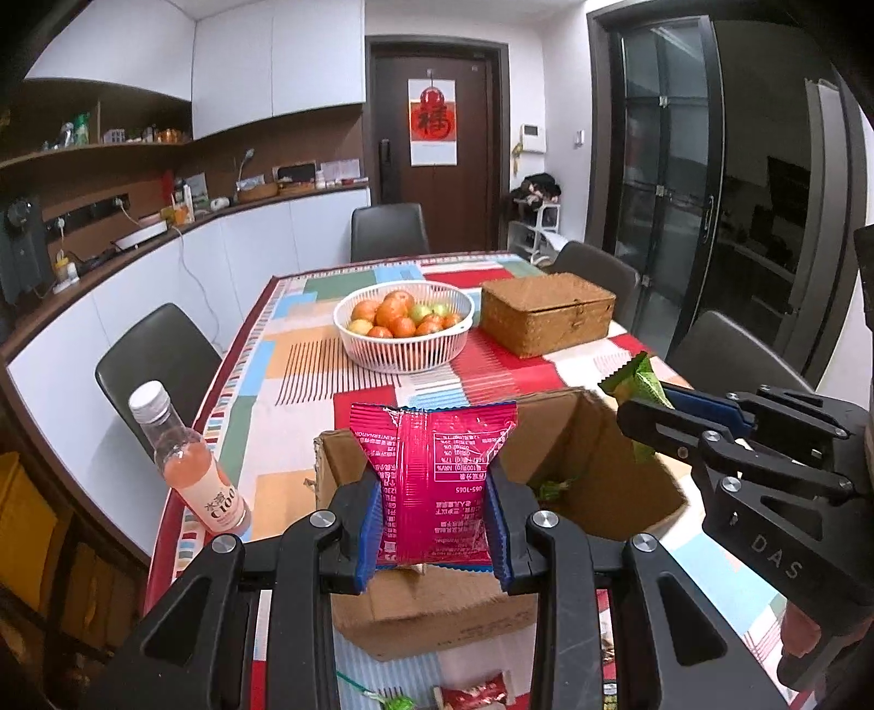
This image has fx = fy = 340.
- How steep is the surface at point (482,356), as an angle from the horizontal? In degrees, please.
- 0 degrees
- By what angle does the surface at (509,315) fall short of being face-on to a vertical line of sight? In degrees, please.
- 89 degrees
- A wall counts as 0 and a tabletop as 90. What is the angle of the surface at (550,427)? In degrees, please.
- 2 degrees
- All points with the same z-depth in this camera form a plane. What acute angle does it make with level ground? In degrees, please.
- 58 degrees
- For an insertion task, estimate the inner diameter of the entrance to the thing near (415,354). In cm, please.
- 24.9 cm
